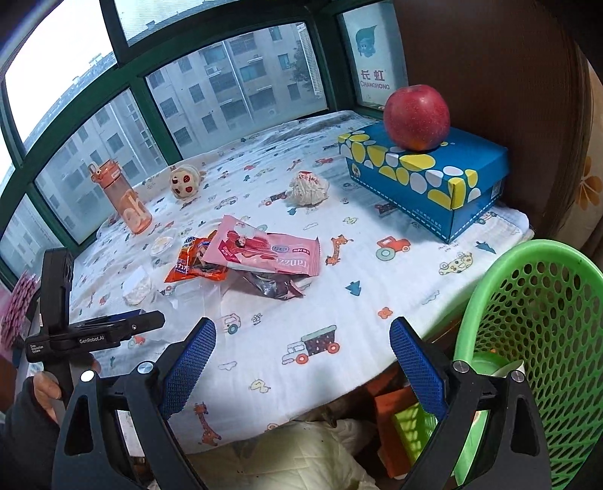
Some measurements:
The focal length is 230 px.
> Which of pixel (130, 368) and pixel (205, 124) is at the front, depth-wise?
That's pixel (130, 368).
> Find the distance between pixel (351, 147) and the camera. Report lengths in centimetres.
About 32 centimeters.
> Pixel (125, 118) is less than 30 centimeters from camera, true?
no
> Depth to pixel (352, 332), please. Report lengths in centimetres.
I'd estimate 21 centimeters.
